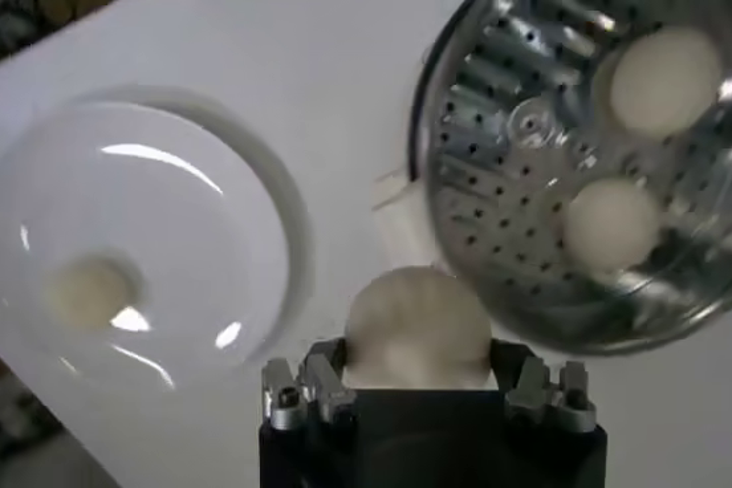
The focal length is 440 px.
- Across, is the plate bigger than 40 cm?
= Nope.
